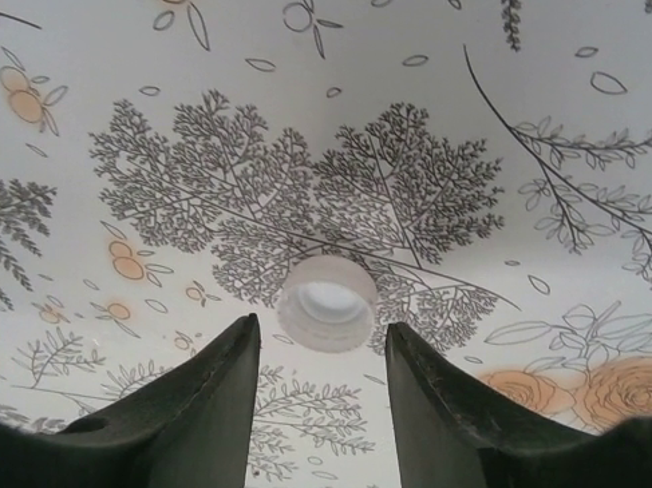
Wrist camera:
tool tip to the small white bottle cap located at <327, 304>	0.9 inches
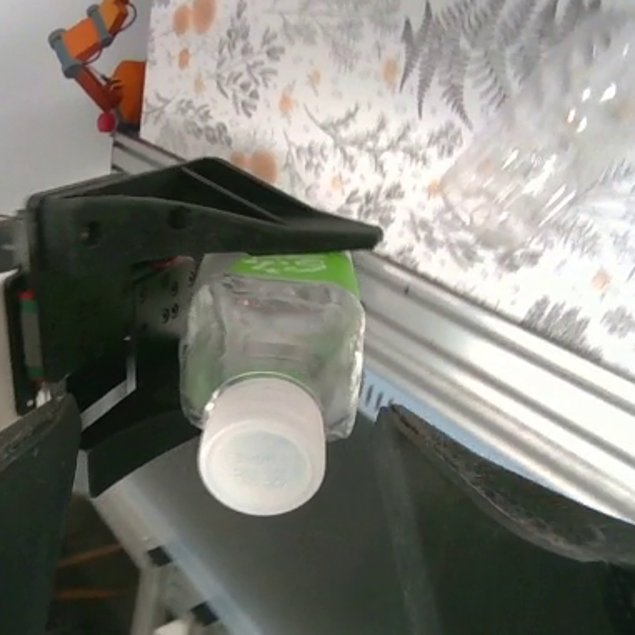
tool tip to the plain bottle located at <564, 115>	13.6 inches
